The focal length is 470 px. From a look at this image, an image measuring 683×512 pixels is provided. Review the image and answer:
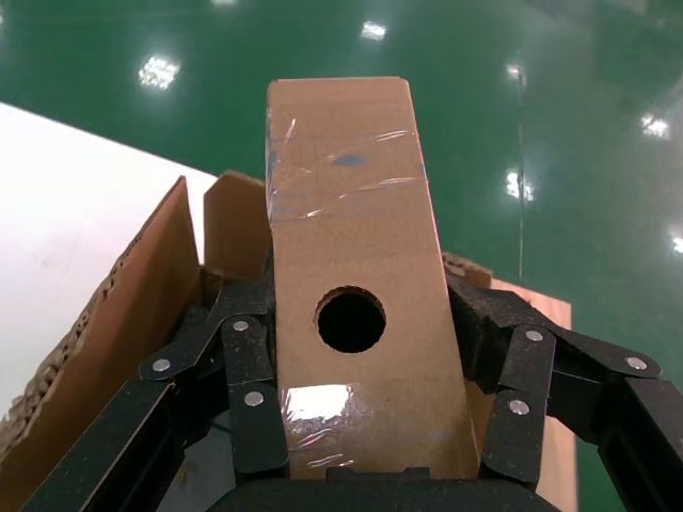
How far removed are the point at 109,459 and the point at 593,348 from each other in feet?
0.34

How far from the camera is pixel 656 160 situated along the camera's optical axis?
2.291ft

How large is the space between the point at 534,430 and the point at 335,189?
87 mm

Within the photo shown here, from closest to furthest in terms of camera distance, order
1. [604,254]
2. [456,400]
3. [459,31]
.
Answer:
1. [456,400]
2. [604,254]
3. [459,31]

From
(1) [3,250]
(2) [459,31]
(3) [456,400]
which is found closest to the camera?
(3) [456,400]

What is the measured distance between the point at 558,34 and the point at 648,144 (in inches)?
9.74

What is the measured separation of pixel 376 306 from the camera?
0.438ft

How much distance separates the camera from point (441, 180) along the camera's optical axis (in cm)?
61.4

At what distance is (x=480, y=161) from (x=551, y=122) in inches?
5.97

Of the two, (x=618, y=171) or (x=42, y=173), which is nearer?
(x=42, y=173)

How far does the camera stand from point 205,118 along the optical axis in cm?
59.8

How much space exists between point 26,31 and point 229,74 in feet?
0.93

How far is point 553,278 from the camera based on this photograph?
22.51 inches

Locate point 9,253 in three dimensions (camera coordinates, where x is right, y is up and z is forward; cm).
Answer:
(-34.6, 0.3, 46.8)

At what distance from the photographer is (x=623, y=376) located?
100 mm

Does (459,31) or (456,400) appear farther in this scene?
(459,31)

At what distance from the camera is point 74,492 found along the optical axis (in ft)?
0.23

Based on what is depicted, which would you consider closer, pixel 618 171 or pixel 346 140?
pixel 346 140

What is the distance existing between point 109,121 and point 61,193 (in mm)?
119

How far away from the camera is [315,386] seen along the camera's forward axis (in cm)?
12.0

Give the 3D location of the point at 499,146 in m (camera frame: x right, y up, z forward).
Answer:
(0.221, 0.153, 0.660)

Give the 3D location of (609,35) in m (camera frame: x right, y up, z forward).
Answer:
(0.469, 0.386, 0.830)

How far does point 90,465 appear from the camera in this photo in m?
0.08
